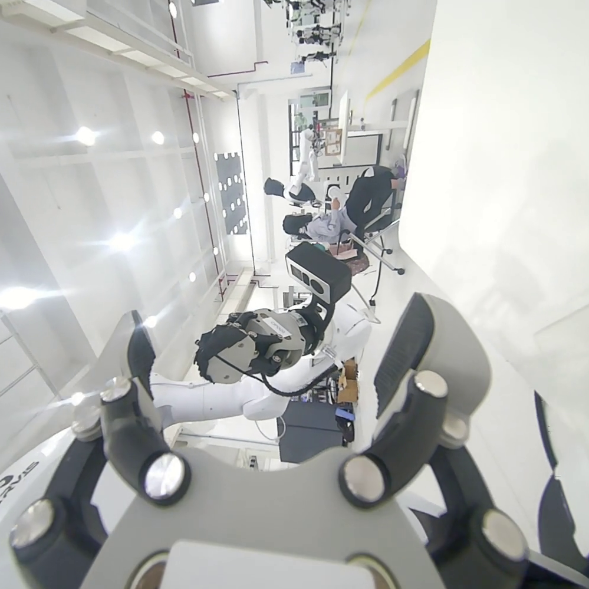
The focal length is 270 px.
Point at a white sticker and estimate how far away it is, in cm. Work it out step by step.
Pixel: (210, 582)
Edges: (163, 581), (373, 581)
Span in the image = 373 - 163 = 210 px
Actual span: about 3.4 cm
Depth = focal length * actual span / span in the image = 270 * 3.4 / 210 = 4.4 cm
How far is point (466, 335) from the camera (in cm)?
8.3
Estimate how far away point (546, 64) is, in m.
0.224
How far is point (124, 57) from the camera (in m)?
4.431
